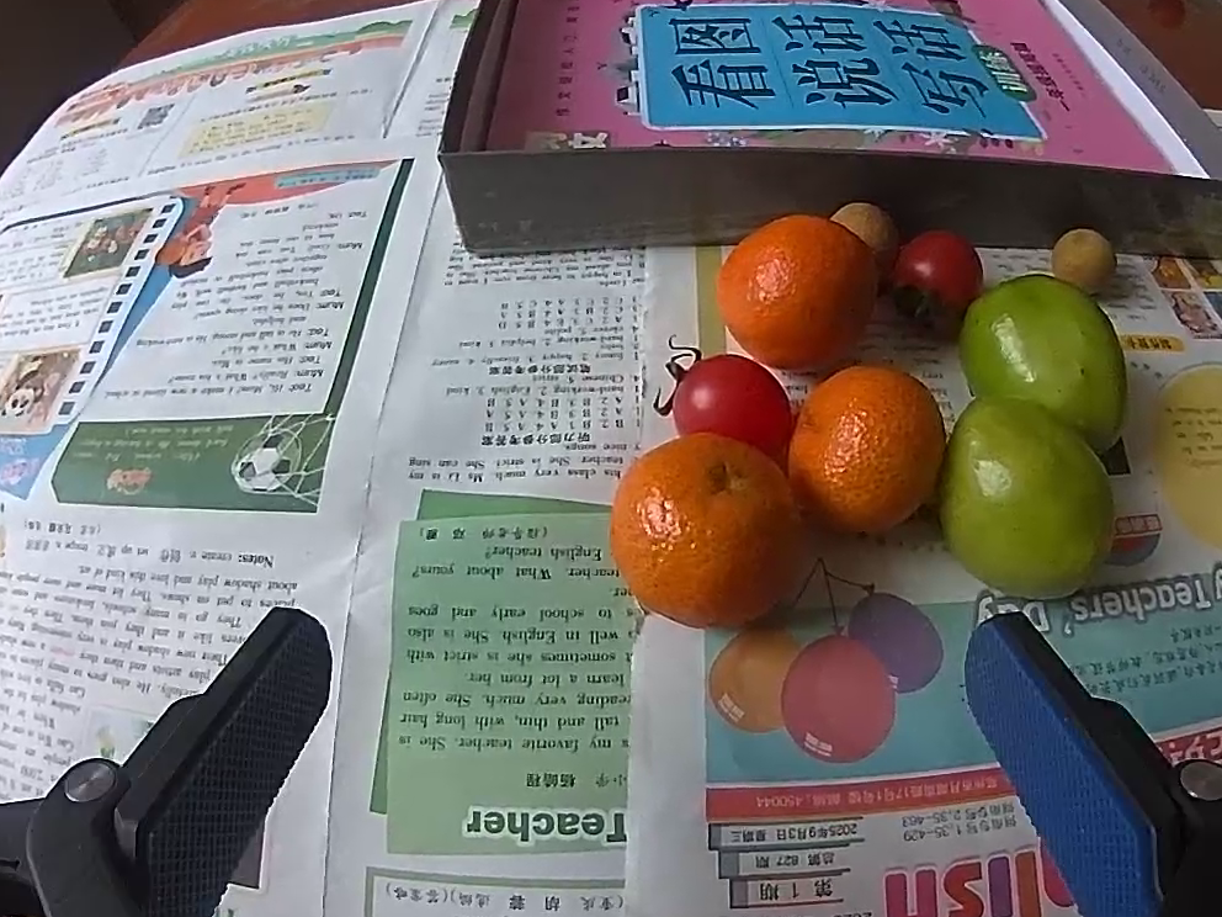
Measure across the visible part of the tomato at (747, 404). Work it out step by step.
Physical size: about 2.9 cm
Opposite edges: (676, 385), (792, 417)
Apparent size = sqrt((792 - 676)^2 + (417 - 385)^2) = 120 px
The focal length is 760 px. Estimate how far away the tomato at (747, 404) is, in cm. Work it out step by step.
Distance = focal length * physical size / apparent size = 760 * 2.9 / 120 = 18.4 cm
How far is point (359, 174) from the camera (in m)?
0.276
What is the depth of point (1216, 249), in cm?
24.5
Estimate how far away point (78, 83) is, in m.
0.841
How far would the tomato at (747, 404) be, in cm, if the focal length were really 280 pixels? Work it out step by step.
Distance = focal length * physical size / apparent size = 280 * 2.9 / 120 = 6.8 cm
